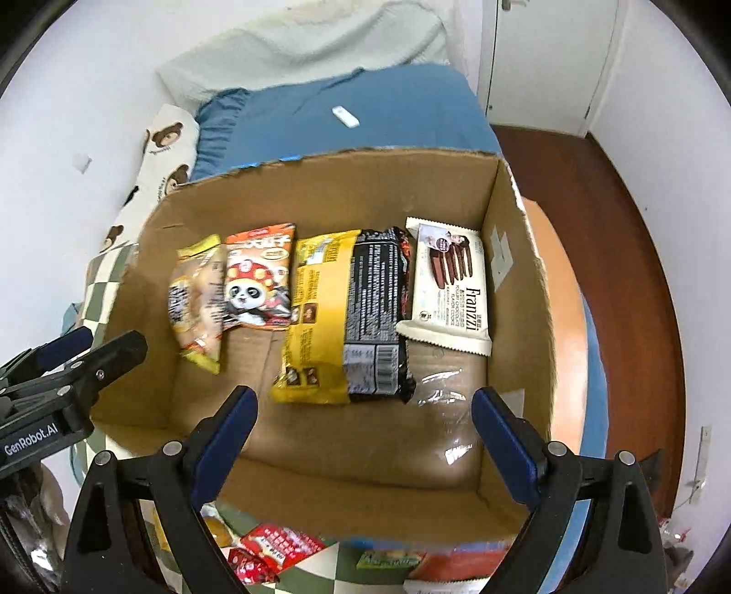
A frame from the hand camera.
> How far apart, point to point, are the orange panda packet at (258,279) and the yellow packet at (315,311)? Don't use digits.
seven centimetres
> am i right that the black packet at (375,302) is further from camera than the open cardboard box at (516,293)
yes
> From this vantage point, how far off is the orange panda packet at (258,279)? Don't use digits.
twenty-five centimetres
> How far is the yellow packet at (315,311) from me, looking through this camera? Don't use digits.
twenty-three centimetres
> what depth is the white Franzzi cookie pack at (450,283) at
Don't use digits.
twenty-two centimetres
